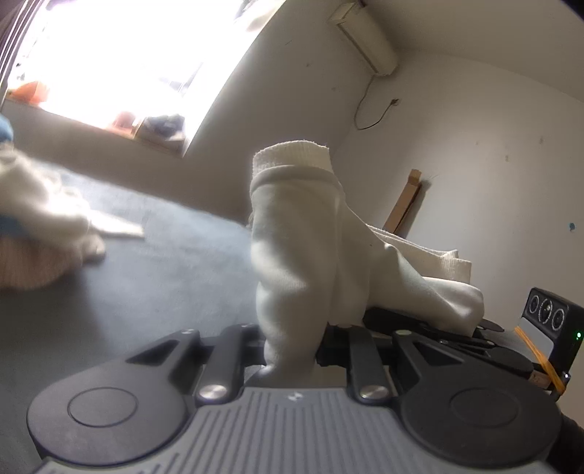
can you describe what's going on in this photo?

a black gripper is in front of the camera with a bunched white cloth at its jaws, over a wide grey surface that looks like a bed. there's some crumpled fabric off to the left and a bright window at the top with a few small things on its sill. a plain pale wall fills the right side.

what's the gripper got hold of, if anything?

it looks like it's holding a bunched-up white cloth.

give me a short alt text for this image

a black gripper with a crumpled white cloth in a room with a bright window.

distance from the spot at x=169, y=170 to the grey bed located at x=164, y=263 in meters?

Around 1.37m.

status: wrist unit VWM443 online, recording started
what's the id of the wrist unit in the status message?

the wrist unit's id is VWM443.

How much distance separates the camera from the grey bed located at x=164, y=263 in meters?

Around 0.67m.

